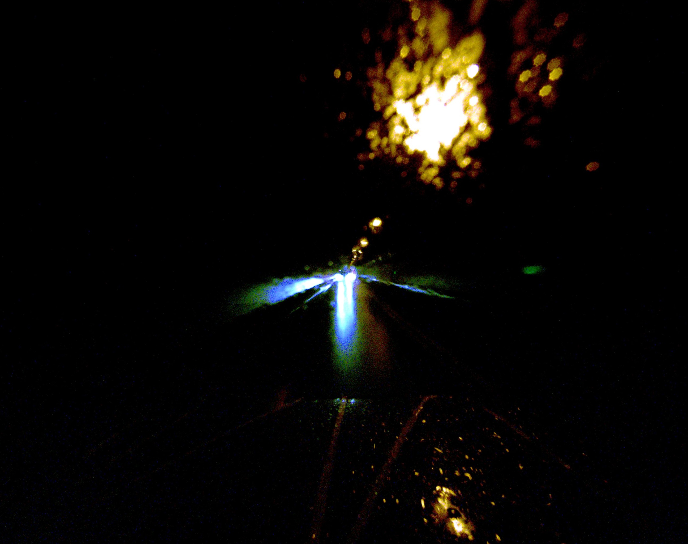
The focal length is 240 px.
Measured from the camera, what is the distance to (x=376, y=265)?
55.1m

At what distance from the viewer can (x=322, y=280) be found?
33.3 metres

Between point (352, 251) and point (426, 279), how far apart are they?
19.5m

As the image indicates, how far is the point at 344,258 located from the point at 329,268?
58.1 feet

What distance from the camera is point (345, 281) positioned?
40.0 metres

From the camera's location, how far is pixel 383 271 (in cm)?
4504

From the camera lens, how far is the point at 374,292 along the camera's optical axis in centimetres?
2069

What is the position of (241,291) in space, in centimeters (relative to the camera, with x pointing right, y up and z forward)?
(-344, -57, 803)

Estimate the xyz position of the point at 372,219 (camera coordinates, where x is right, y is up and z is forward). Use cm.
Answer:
(170, 345, 1523)

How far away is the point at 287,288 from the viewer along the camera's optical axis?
14.0 metres

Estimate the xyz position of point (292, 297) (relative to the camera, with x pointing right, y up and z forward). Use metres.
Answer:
(-3.22, -1.38, 14.68)

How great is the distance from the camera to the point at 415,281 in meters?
24.0

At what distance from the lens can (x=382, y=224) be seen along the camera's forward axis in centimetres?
1667

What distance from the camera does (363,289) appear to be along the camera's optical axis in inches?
912
